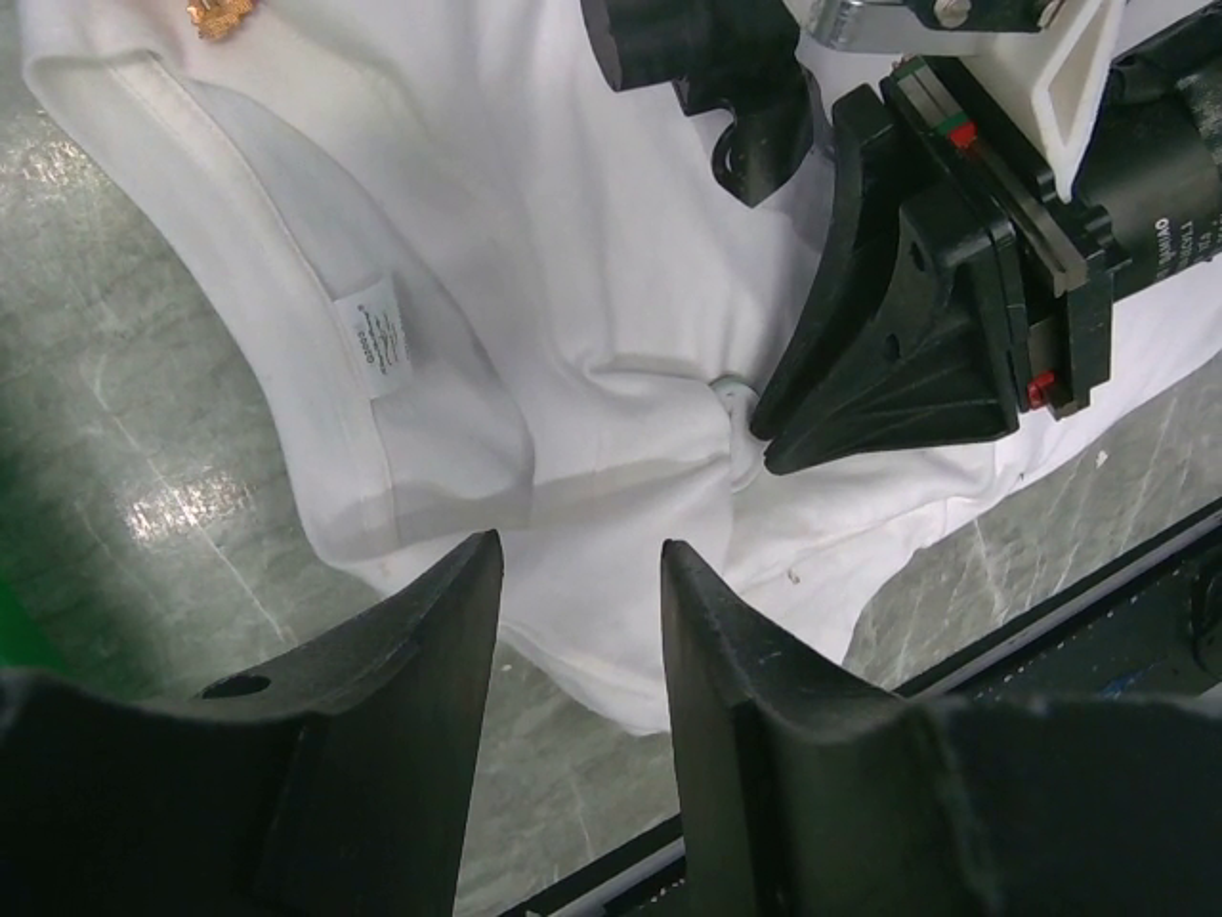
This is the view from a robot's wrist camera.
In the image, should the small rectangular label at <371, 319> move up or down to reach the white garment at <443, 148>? up
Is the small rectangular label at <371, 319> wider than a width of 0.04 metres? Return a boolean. false
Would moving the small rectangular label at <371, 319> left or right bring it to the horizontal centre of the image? right
